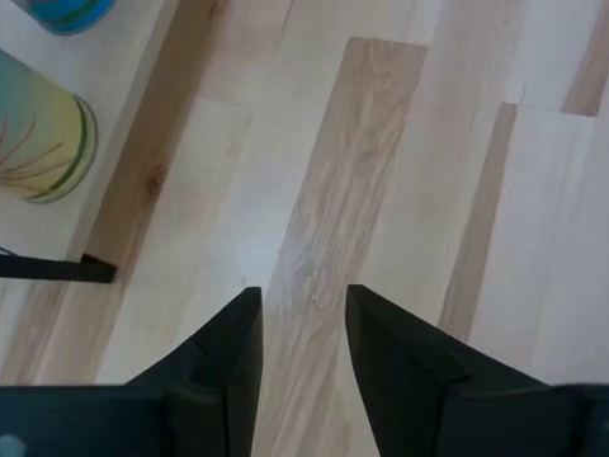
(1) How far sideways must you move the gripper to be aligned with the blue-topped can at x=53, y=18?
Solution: left: 13.2 centimeters
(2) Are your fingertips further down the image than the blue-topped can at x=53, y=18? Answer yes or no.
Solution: yes
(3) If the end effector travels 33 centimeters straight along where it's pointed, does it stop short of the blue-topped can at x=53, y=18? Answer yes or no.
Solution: no
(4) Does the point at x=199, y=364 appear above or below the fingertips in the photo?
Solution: below
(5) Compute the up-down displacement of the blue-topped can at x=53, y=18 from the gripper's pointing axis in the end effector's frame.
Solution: up: 9.1 centimeters
